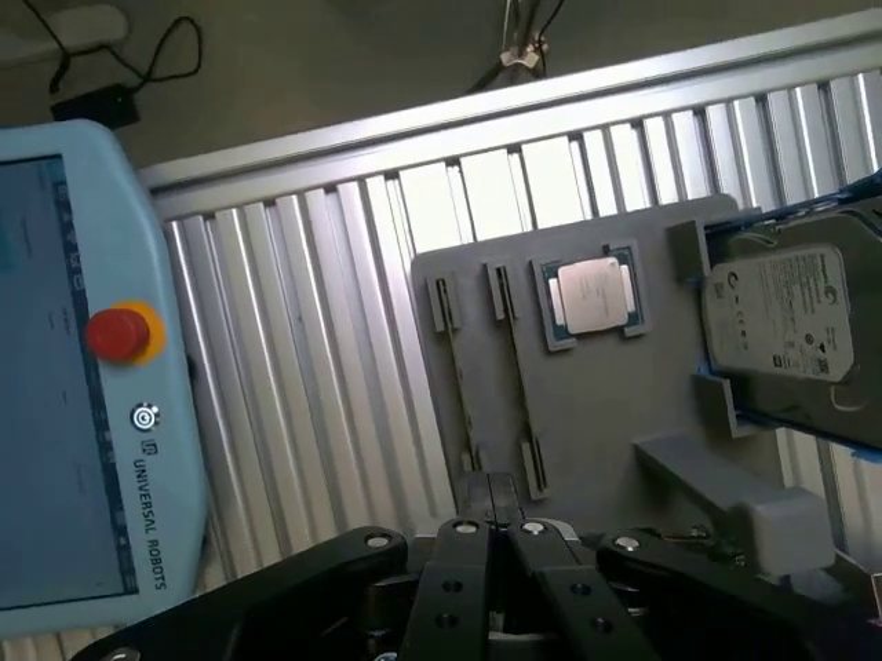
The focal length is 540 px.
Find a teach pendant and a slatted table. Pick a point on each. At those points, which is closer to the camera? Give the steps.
Teach pendant: at (83, 386), depth ~ 31.5 cm
Slatted table: at (331, 344), depth ~ 35.5 cm
Compare the depths: 31.5 < 35.5
Closer: teach pendant
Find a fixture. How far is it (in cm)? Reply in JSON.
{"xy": [620, 400], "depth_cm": 34.3}
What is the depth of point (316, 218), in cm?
35.0
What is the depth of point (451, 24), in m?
1.18
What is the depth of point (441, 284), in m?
0.32
